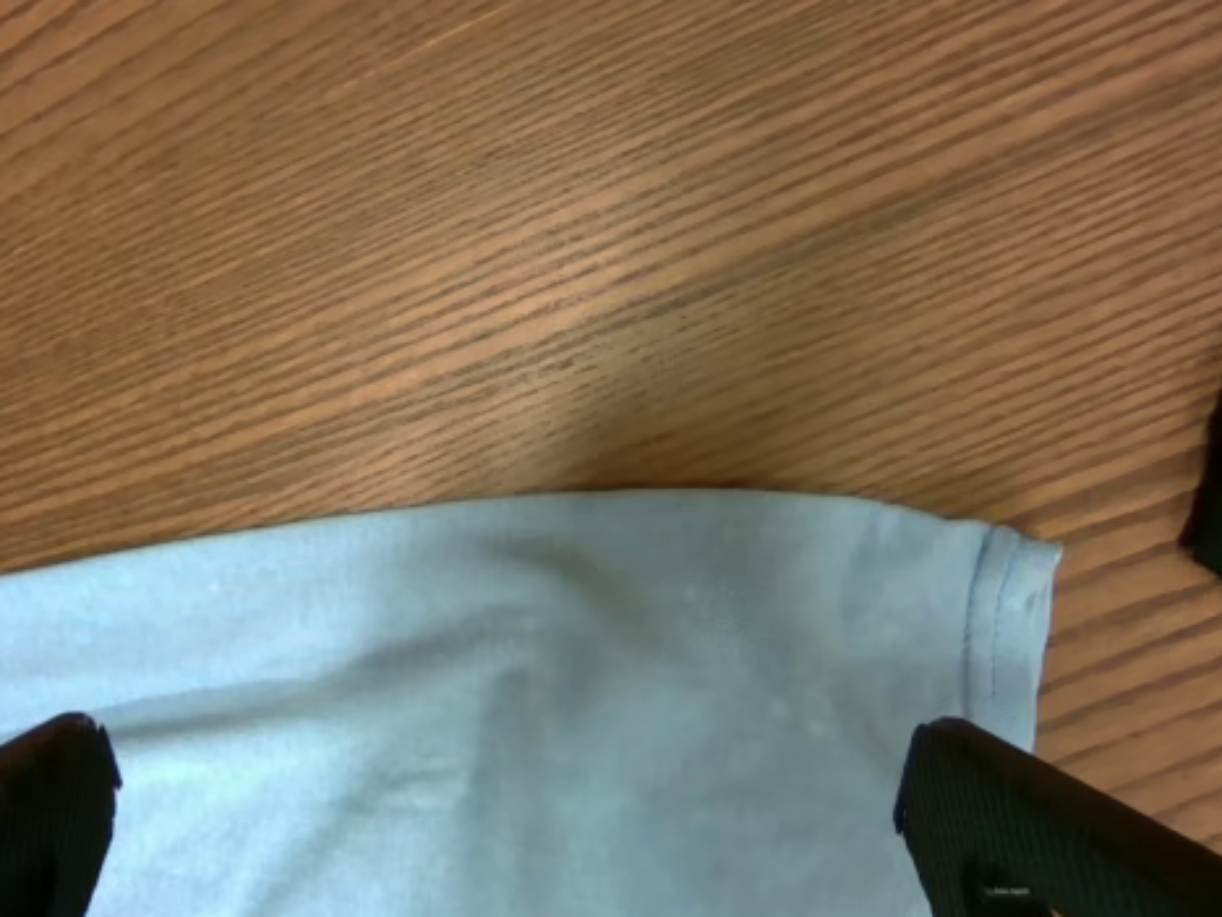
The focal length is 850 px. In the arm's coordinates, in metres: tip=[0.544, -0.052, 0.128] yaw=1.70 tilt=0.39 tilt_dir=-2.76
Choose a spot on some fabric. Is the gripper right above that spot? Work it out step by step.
Fabric: at (523, 711)
Where the gripper would land: (558, 557)
Gap right in the image ≈ -0.009 m
Gap up in the image ≈ -0.041 m
Image right, in the arm's axes = (cos(yaw), sin(yaw)) = (cos(1.70), sin(1.70)) = (-0.129, 0.992)
Image up, in the arm's axes = (-sin(yaw), cos(yaw)) = (-0.992, -0.129)
Move = gap right × image right + gap up × image up = -0.009 × (-0.129, 0.992) + (-0.041) × (-0.992, -0.129) = (0.042, -0.004) m
New position = tip + move = (0.544, -0.052) + (0.042, -0.004) = (0.586, -0.056) m
Length of the move = √(0.042² + (-0.004)²) = 0.042 m
Lined up (within 0.02 m)? 0.042 ≥ 0.02, so no
